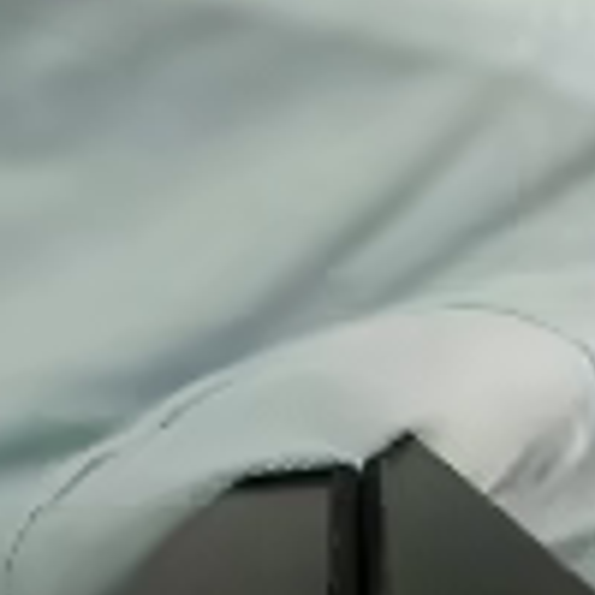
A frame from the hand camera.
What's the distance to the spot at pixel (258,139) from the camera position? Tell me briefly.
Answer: Depth: 0.360 metres.
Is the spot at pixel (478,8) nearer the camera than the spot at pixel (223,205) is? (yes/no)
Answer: no
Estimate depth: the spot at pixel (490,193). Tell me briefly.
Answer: Estimated at 0.418 metres.
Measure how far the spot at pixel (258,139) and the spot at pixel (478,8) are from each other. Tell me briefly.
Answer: Looks like 0.090 metres.
